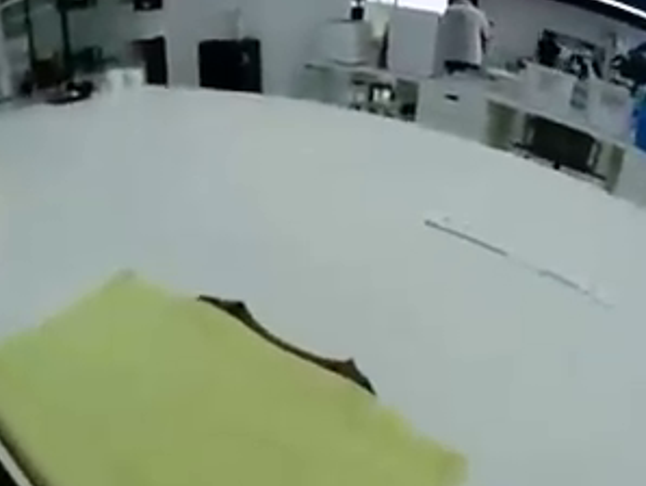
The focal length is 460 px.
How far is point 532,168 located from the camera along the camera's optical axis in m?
1.002

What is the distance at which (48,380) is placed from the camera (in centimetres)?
30.5

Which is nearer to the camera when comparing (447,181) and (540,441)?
(540,441)

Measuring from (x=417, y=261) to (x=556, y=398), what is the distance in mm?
232

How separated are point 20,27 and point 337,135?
5.890 meters

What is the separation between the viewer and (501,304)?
47.2 cm

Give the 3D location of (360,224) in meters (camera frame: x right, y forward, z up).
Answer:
(0.050, 0.608, 0.025)

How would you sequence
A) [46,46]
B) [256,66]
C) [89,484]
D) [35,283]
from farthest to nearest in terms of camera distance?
[46,46]
[256,66]
[35,283]
[89,484]

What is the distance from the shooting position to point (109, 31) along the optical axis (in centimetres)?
505.9

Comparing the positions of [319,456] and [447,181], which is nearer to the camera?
[319,456]

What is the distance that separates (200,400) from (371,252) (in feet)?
0.950

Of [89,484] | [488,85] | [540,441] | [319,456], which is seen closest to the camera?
[89,484]

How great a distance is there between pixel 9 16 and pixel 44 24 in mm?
507

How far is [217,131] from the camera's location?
39.43 inches

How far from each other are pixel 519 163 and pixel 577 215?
0.901ft

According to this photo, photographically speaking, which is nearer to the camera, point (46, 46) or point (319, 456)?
point (319, 456)

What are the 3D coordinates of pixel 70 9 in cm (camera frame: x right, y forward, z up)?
(-307.7, 492.5, 332.3)

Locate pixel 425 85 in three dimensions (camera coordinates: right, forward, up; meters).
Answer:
(0.591, 2.406, 0.875)

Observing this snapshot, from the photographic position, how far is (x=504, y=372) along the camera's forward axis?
37.5cm

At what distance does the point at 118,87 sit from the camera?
1.556 metres

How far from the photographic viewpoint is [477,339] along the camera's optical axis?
1.358 ft

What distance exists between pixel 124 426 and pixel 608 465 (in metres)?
0.379

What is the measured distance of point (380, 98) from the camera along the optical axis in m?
3.736
